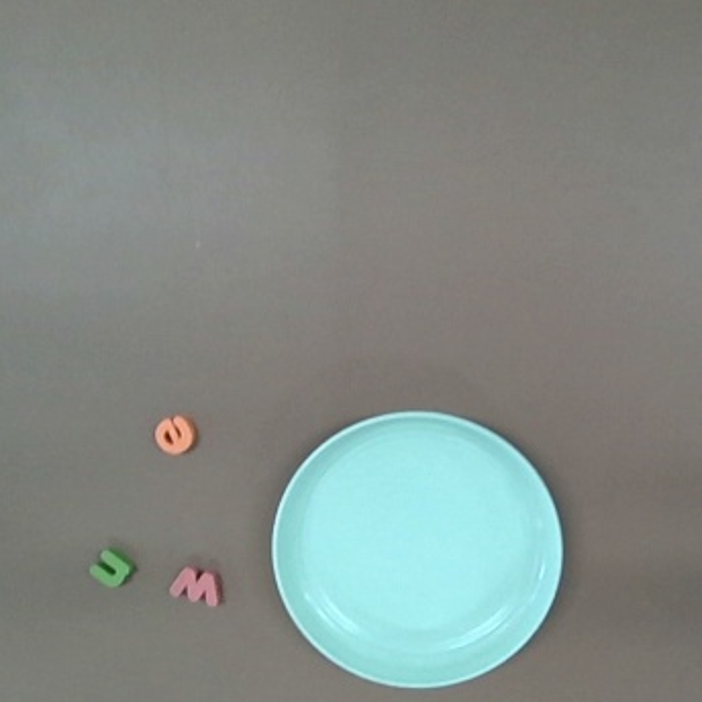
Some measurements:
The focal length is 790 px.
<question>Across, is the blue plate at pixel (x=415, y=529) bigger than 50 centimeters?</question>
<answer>No.</answer>
